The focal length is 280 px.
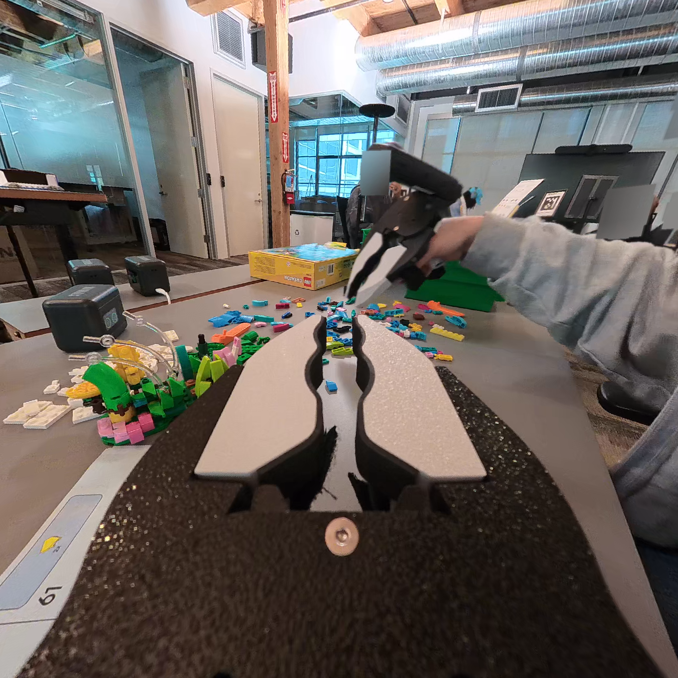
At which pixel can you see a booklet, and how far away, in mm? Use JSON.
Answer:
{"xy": [43, 542], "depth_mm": 146}

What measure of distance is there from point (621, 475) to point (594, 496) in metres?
0.083

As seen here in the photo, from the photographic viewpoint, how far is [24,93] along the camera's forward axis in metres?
2.515

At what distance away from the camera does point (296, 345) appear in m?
0.104

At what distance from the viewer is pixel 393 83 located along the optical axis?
470.2 cm

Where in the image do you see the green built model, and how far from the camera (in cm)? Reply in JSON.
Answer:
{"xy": [128, 400], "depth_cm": 21.4}

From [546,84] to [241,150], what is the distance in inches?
203.25

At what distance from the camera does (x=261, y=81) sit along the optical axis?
14.414 ft

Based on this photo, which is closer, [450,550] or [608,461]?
[450,550]

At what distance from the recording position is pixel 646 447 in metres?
0.224

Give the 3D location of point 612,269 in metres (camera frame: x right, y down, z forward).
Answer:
(0.279, -0.071, 0.290)

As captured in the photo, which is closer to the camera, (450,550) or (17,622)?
(450,550)

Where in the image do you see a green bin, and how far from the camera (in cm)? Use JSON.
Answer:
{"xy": [458, 286], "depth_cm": 55.2}

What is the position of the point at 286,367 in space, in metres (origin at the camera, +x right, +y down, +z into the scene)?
(-0.017, 0.009, 0.094)

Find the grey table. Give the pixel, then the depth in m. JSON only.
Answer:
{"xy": [513, 374], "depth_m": 0.338}

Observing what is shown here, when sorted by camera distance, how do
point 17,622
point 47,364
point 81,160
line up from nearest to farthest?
1. point 17,622
2. point 47,364
3. point 81,160

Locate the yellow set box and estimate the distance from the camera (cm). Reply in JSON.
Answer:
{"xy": [301, 269], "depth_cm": 61.3}

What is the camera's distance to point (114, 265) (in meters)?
3.507

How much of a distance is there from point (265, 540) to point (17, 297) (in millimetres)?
3633

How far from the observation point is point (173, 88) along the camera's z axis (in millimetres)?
3694

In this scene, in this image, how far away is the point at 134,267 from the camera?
496mm

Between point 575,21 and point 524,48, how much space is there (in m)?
0.813
